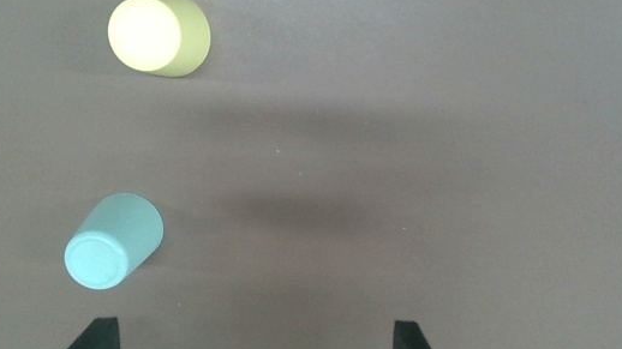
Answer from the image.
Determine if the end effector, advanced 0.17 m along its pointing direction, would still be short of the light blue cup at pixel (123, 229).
Yes
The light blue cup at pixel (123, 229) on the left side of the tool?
Yes
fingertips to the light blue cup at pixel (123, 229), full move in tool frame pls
Left: 0.140 m; down: 0.031 m; forward: 0.255 m
